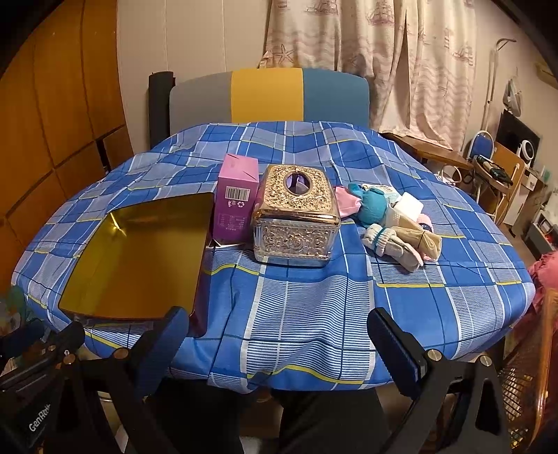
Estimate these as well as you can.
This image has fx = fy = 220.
The gold tin located at (295, 216) is approximately 115 millimetres in width.
From the viewpoint of this photo, the pink dishcloth located at (347, 202) is 410 millimetres away.
The range from the camera to the gold tray is 332 millimetres.
